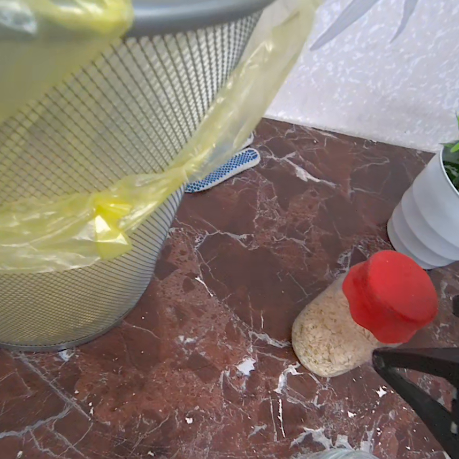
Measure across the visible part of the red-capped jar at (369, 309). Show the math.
True size ≈ 13.4 cm
Edge pixels: (295, 352), (428, 276)
Apparent size = sqrt((428 - 295)^2 + (352 - 276)^2) = 153 px
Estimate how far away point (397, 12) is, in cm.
48.4
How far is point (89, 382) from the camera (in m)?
0.316
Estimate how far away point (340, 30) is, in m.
0.498
